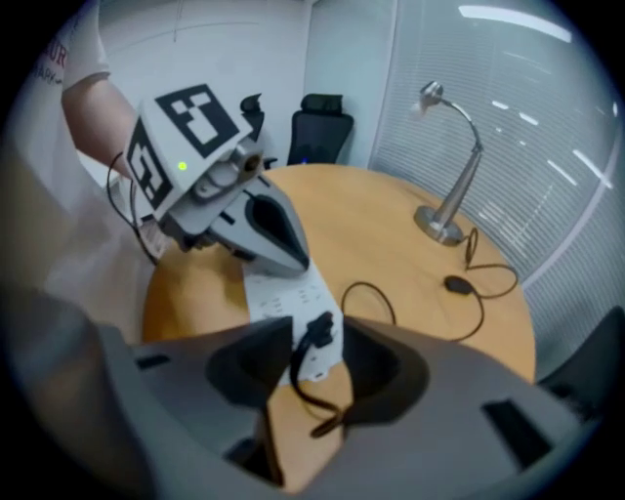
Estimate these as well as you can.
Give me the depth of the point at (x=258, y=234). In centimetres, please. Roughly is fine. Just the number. 13
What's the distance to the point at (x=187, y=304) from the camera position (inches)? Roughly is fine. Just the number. 6
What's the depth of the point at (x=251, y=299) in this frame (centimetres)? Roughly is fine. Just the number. 15
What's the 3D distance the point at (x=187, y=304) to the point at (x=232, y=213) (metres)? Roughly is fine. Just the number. 0.15
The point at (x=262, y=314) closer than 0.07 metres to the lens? No
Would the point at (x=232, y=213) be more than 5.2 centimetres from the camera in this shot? Yes
